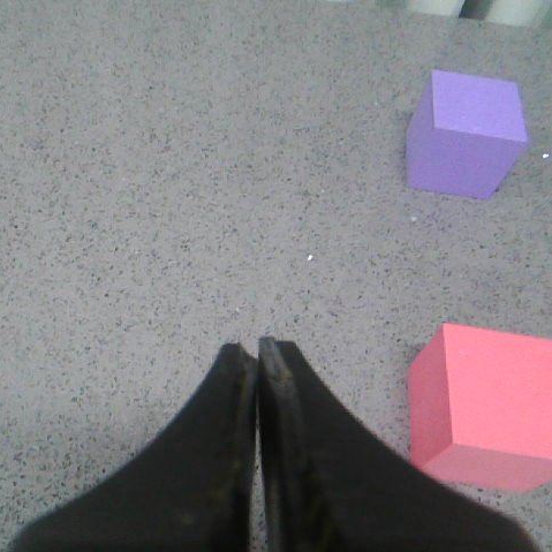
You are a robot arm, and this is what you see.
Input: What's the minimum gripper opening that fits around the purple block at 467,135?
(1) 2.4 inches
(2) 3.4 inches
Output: (2)
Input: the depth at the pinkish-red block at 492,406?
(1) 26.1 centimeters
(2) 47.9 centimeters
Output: (1)
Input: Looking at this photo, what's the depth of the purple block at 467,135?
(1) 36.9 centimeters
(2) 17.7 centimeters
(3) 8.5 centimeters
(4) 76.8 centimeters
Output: (1)
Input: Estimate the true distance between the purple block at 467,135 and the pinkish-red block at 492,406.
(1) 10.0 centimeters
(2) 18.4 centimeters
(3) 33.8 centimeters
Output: (2)
